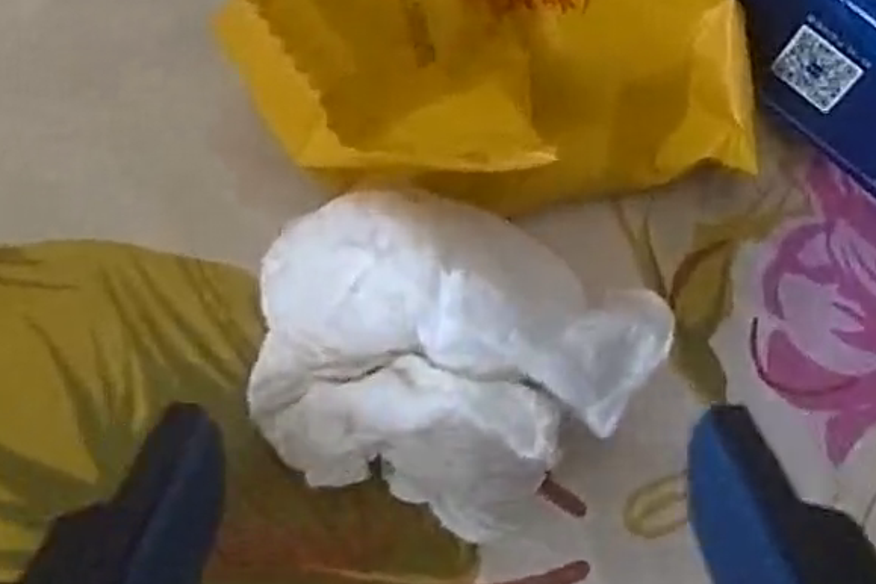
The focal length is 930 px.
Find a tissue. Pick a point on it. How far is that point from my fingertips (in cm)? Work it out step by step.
Where the fingertips would meet: at (450, 434), depth ≈ 13.1 cm
Tissue: at (442, 360), depth ≈ 11.6 cm
Ahead = object depth − fingertip depth = 11.6 − 13.1 = -1.5 cm
Right of the fingertips ≈ -0.1 cm
Down from the fingertips ≈ -1.4 cm
Distance = √(ahead² + right² + down²) = √((-1.5)² + (-0.1)² + (-1.4)²) = 2.1 cm
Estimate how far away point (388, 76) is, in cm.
13.7
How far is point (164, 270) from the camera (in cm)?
14.1
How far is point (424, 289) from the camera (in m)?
0.115
